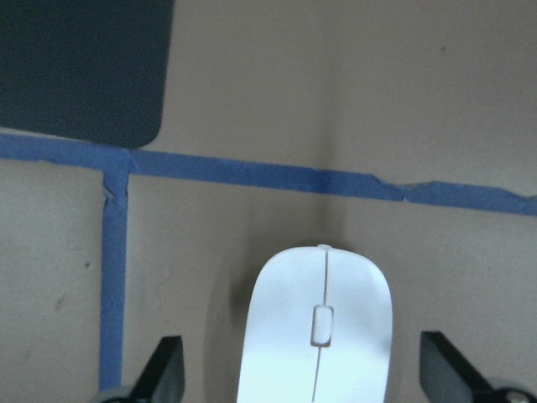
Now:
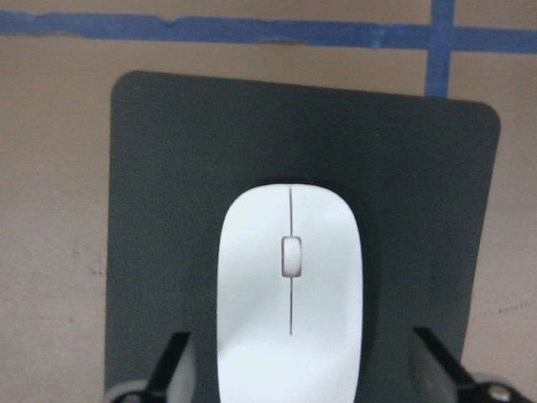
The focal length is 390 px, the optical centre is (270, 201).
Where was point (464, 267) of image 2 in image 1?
out of view
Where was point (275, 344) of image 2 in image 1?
out of view
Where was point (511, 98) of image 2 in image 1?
out of view
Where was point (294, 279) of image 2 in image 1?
moved
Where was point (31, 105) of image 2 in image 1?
out of view
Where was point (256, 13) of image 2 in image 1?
out of view
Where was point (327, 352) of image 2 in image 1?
out of view
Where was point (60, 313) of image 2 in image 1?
out of view
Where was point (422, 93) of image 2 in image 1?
out of view
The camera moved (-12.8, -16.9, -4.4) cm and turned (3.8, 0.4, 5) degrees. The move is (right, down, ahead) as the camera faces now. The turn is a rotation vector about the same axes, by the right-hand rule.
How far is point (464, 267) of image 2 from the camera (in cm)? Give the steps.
Same point in image 1: out of view, so can't triangulate
Depth by eye ≈ 17.8 cm
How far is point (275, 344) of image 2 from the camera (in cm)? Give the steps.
Same point in image 1: out of view, so can't triangulate
Depth by eye ≈ 15.5 cm
